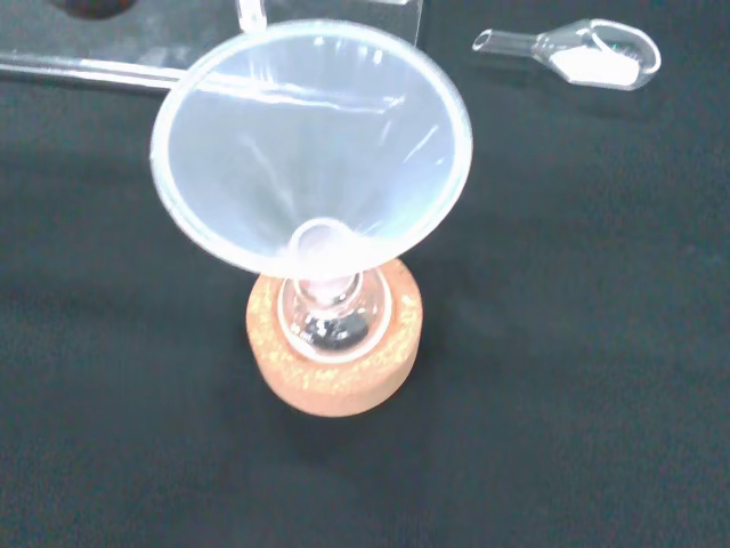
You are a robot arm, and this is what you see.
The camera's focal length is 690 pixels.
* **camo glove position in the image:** Not visible.
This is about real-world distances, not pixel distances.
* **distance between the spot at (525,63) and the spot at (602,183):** 9.5 cm.
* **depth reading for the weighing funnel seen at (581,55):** 41.3 cm.
